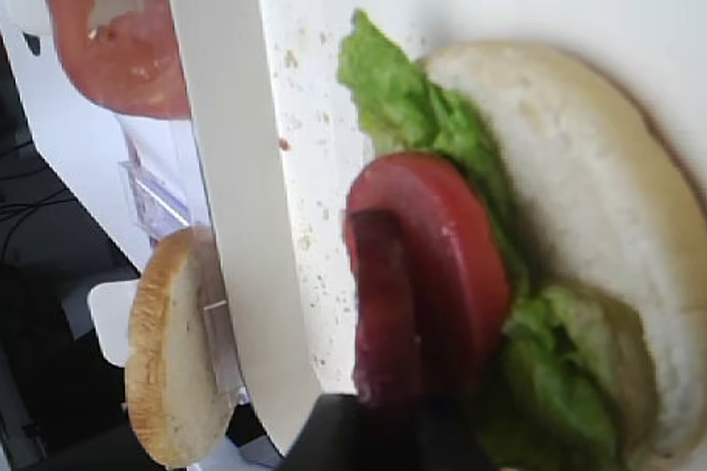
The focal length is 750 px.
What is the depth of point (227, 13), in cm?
22.0
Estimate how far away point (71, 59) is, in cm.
23.5
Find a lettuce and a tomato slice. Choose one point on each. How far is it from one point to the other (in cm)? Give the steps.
Lettuce: pixel (547, 362), depth ≈ 12.0 cm
Tomato slice: pixel (449, 263), depth ≈ 12.1 cm
Offset in the image plane ≈ 2.2 cm
Depth offset = 12.1 - 12.0 = 0.1 cm
Straight-line distance = √(offset in the image plane² + depth offset²) = √(2.2² + 0.1²) = 2.2 cm
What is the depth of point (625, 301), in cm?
11.7
